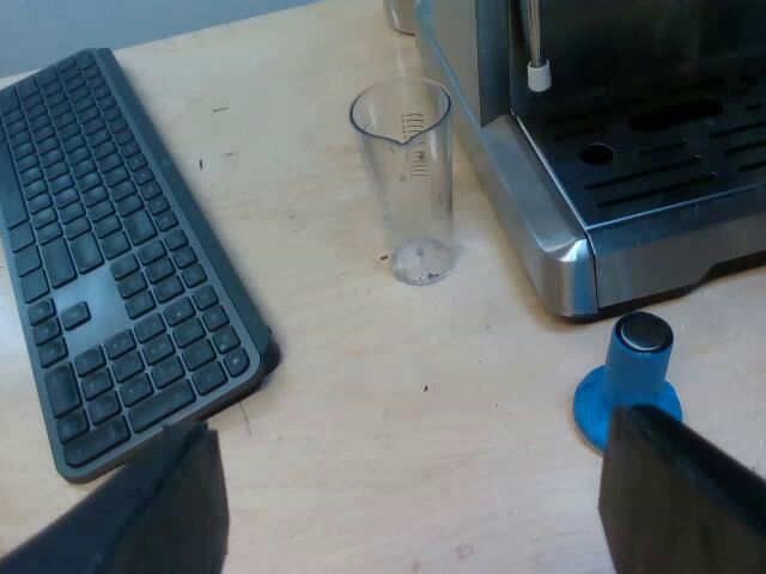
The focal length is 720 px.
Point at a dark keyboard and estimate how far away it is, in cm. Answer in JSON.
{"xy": [147, 335], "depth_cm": 42.7}
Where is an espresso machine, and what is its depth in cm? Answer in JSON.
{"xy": [611, 118], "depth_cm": 43.4}
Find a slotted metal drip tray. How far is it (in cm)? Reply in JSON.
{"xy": [679, 140], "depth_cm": 41.3}
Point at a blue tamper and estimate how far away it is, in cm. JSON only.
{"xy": [631, 377], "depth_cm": 32.0}
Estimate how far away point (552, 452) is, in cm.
36.0
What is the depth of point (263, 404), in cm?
40.1
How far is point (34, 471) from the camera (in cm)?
39.4
